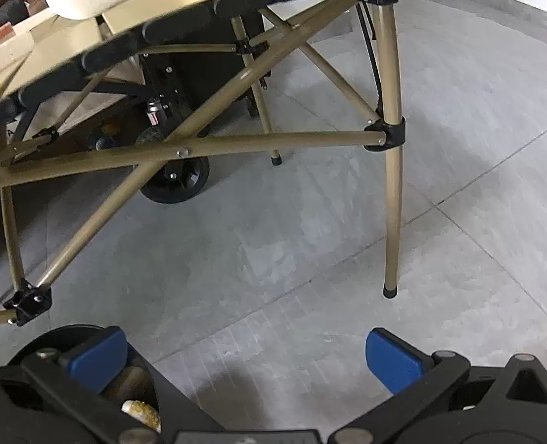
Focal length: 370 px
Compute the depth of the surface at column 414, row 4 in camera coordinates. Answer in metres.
1.652m
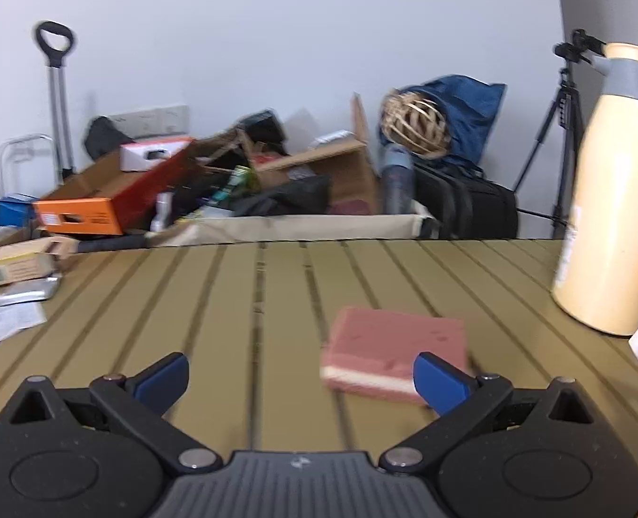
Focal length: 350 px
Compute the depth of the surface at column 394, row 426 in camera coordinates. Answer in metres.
0.211m
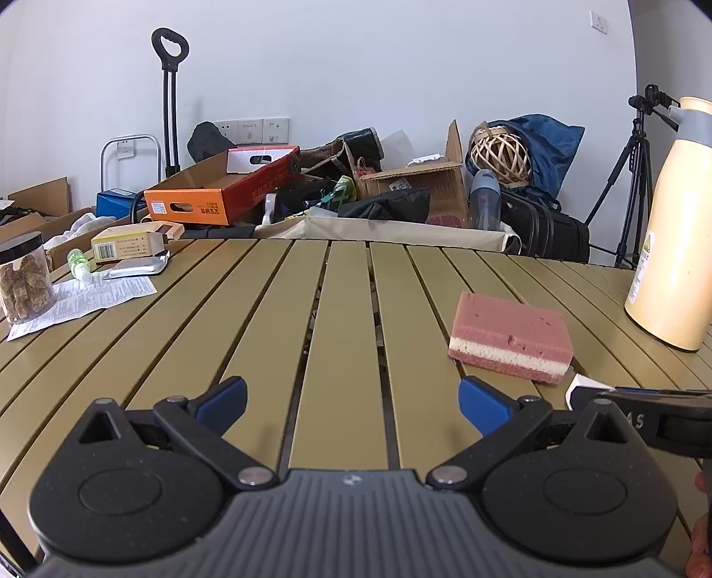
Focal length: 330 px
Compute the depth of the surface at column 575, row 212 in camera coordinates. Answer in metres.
1.026m
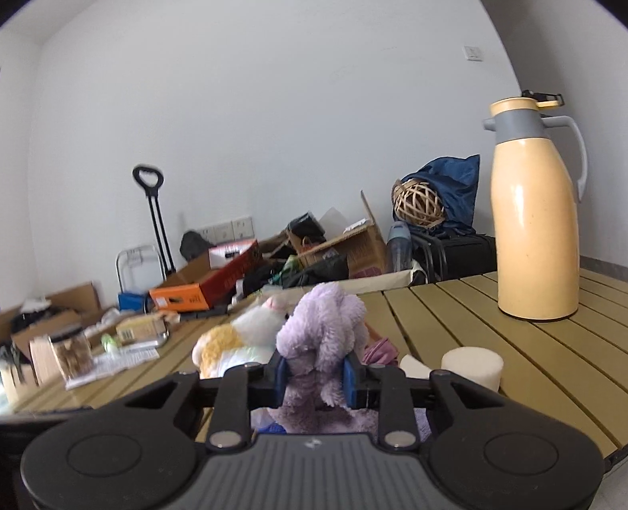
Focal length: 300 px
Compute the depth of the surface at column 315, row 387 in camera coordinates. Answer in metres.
0.123m
